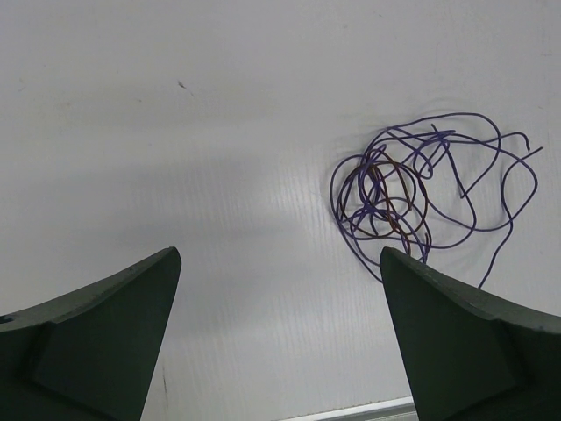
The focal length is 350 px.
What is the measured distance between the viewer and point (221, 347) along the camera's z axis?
0.874ft

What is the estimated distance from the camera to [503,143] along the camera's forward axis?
282 mm

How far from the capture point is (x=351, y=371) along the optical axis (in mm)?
277

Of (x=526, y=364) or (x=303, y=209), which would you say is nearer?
(x=526, y=364)

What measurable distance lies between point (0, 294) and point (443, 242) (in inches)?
13.49

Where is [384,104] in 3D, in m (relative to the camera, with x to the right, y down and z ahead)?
(0.080, -0.088, 0.271)

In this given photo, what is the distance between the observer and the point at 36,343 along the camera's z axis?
0.065 meters

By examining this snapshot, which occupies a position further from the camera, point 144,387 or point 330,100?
point 330,100

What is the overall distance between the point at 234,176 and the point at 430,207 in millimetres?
159

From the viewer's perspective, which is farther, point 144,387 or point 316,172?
point 316,172

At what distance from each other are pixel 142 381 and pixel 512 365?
10.5 cm

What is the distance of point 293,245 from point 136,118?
0.151 metres

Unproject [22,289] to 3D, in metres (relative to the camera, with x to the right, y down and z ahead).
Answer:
(-0.192, 0.055, 0.251)

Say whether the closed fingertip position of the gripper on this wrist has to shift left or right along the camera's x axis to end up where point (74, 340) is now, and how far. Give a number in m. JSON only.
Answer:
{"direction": "left", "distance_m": 0.045}

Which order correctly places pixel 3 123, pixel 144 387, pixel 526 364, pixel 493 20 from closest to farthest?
pixel 526 364 → pixel 144 387 → pixel 3 123 → pixel 493 20

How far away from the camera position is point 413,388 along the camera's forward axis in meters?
0.115

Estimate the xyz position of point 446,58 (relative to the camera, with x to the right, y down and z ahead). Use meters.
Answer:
(0.132, -0.127, 0.275)

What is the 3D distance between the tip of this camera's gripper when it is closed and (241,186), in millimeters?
124

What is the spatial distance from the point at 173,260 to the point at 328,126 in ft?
0.566

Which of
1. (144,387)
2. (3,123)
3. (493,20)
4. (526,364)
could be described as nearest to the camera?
(526,364)

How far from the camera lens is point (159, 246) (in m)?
0.259

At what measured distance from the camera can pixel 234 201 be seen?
0.263m

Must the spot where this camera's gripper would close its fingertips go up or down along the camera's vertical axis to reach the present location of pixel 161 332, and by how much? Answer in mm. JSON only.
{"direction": "down", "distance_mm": 27}

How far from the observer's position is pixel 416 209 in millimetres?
276

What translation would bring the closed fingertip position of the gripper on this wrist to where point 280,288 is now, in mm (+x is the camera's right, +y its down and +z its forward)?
(0, 39, 119)

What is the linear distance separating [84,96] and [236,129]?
113mm

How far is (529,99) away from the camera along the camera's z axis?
11.12 inches
